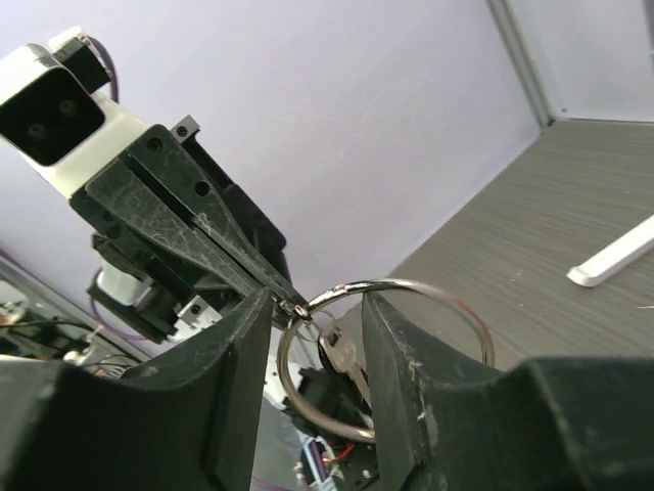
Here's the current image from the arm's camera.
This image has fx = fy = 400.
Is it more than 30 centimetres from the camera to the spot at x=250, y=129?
Yep
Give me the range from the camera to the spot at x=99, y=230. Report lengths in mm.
Maybe 205 millimetres.
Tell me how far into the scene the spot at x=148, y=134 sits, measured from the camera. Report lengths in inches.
7.8 inches, roughly.
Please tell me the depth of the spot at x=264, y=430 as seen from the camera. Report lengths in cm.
I'd estimate 78.3 centimetres.
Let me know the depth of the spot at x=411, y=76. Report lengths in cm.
About 80.6 centimetres.
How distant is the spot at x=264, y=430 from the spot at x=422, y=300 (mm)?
I'd say 399 millimetres.
